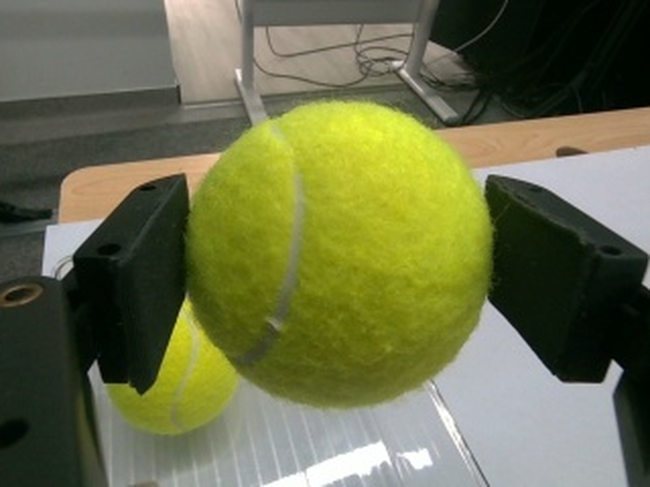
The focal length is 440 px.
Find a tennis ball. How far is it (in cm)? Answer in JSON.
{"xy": [338, 252], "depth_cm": 8.1}
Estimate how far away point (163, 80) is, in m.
1.625
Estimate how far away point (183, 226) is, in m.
0.105
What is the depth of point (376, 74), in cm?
208.5
